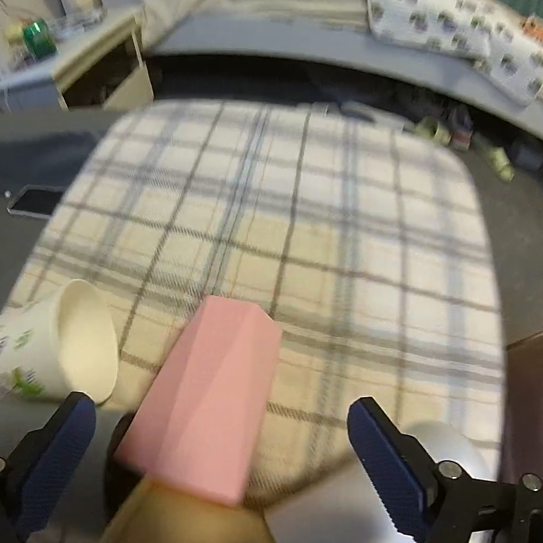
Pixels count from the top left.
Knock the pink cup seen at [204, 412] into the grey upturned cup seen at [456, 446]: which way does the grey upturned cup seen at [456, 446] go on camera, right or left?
right
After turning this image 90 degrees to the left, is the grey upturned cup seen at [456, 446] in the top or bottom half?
top
